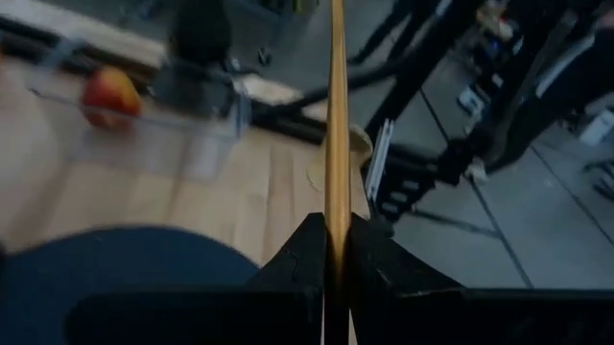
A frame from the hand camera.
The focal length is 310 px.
Measured from the camera, the spot at pixel (260, 118) is 0.60 metres away.
Comparing the spot at pixel (120, 267) and the spot at pixel (594, 271), the more distant object is the spot at pixel (594, 271).
The estimated depth of the spot at pixel (497, 254) from the camera is 2.17 metres.
The camera sees the spot at pixel (277, 39) at a depth of 3.04 metres.
The z-distance from the camera to the spot at pixel (458, 237) is 2.12 metres.
The image puts the spot at pixel (120, 201) at a depth of 0.40 metres.
